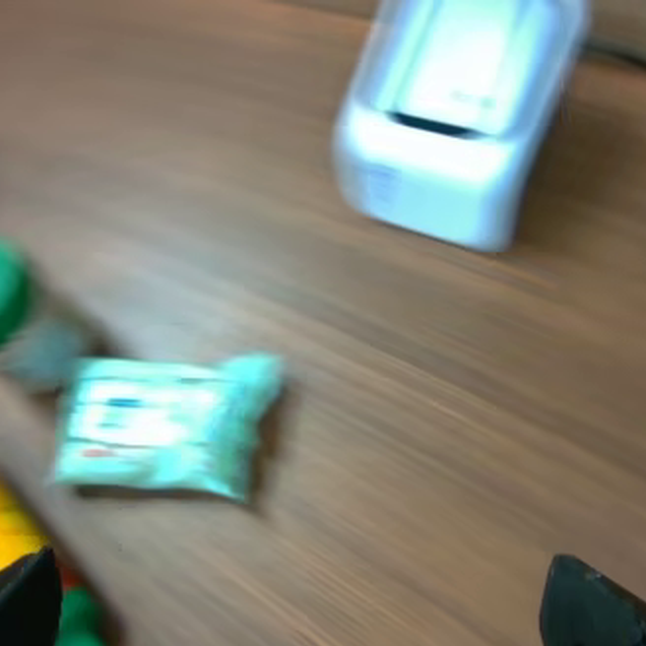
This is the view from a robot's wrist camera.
Which side of the white scanner needs a block so the pale green packet at pixel (156, 420) can't slide sideways into it, right or left, from the camera's view?
Options: right | left
Answer:
left
Does nudging the pale green packet at pixel (156, 420) on its right side, as the camera sees it, move it closer or farther, relative to the white scanner?
Options: farther | closer
Answer:
farther
